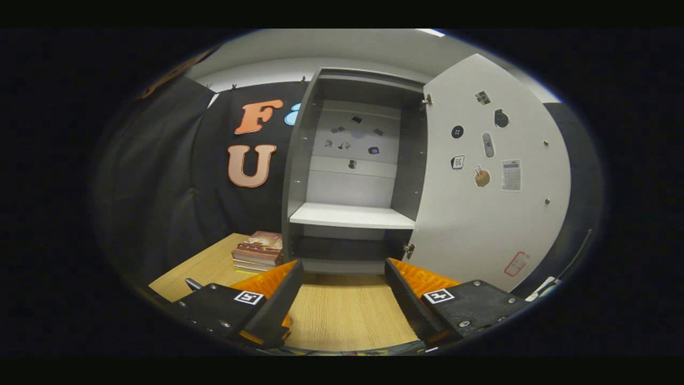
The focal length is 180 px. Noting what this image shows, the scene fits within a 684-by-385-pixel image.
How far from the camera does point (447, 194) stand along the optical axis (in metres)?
0.352

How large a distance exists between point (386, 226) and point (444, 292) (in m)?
0.451

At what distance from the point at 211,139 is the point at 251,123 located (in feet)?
1.052

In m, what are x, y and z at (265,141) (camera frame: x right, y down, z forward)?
(-0.451, -0.361, 0.868)

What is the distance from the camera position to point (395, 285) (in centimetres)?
11.1

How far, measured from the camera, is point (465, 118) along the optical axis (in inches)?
10.32

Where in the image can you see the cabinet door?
[491,176]

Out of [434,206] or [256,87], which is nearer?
[434,206]

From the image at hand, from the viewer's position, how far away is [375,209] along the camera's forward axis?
73.9 centimetres

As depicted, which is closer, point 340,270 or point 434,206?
point 434,206

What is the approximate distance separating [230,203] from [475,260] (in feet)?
3.838

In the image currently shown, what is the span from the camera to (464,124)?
0.269m

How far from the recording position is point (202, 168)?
824 mm

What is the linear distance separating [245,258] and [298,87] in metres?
1.091

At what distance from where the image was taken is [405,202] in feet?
2.082

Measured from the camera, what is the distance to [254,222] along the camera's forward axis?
0.934m

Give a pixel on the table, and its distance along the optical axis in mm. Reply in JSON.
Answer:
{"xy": [342, 321], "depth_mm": 378}

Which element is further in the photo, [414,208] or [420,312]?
[414,208]

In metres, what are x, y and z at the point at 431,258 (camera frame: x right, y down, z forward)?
(0.234, 0.185, 0.379)
